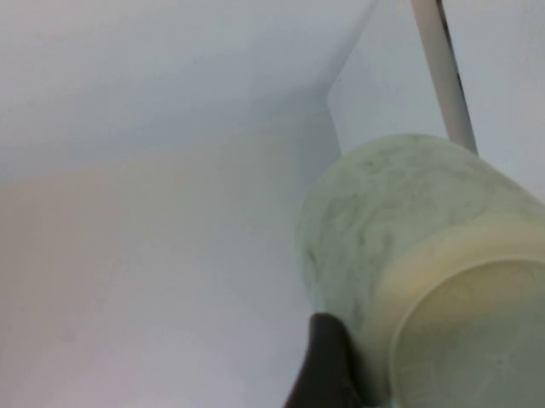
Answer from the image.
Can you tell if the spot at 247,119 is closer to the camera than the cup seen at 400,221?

no

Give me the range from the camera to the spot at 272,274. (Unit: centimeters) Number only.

102

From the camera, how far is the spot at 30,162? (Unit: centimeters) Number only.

89

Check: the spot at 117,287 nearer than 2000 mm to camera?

yes

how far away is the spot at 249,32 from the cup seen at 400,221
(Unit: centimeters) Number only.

64

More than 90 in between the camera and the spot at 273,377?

no

